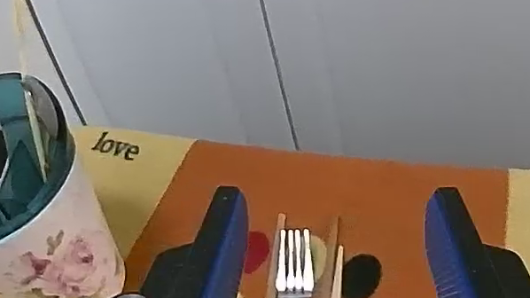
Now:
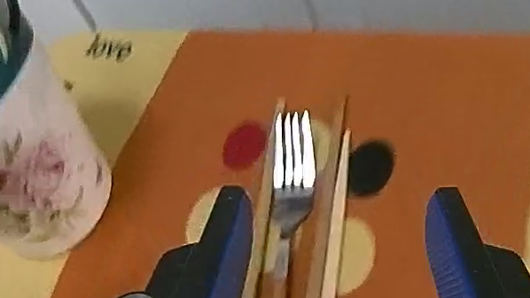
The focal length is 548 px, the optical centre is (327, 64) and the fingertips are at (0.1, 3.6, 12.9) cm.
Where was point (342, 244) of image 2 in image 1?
out of view
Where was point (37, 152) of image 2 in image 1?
[73, 247]
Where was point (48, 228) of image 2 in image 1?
out of view
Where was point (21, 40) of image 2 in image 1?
[67, 151]
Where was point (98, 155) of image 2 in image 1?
[116, 249]
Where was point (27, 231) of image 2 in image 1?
out of view
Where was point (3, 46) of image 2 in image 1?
[40, 146]
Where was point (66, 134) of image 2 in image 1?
[96, 231]
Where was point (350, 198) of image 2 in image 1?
out of view
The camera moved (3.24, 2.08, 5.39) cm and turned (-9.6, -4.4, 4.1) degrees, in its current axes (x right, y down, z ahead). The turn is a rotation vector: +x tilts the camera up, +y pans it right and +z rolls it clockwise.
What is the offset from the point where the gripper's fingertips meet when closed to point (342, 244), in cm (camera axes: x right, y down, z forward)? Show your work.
In image 1: out of view, so can't triangulate
Depth by eye ≈ 26.3 cm
Right of the camera ≈ 0.8 cm
Down from the camera ≈ 9.0 cm
Offset = (right, down, depth) - fingertips = (0.8, 9.0, 26.3) - (0.1, 3.6, 12.9) = (0.7, 5.4, 13.4) cm
Between the fingers? no
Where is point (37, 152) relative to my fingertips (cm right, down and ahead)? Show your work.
In image 1: (73, 247)
Lens distortion: noticeable, but triangulation still works here
Without the rotation = (73, 247) rotated by (9.6, 4.4, -4.1) degrees = (141, 160)
Shift in x = 141 - 37 = 104 px
Pixels from centre = 141 - 327 = -186 px
Depth = (focal length · move right - pixels from centre · move ahead) / shift = (548 · 3.24 - (-186) · 5.39) / 104 = (1775.52 - (-1002.54)) / 104 = 2778.06 / 104 = 26.7 cm
Right of the camera ≈ -15.9 cm
Down from the camera ≈ 4.8 cm
Offset = (right, down, depth) - fingertips = (-15.9, 4.8, 26.7) - (0.1, 3.6, 12.9) = (-16.0, 1.2, 13.8) cm
Between the fingers? no
